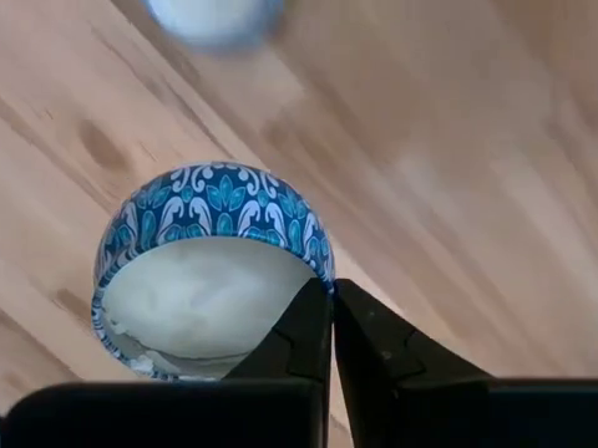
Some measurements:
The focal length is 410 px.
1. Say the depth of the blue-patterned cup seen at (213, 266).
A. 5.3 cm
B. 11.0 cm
B. 11.0 cm
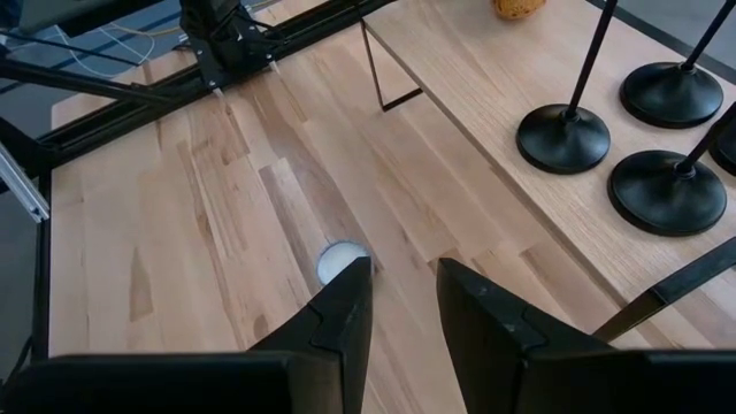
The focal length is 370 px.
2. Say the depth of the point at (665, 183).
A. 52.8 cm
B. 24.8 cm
B. 24.8 cm
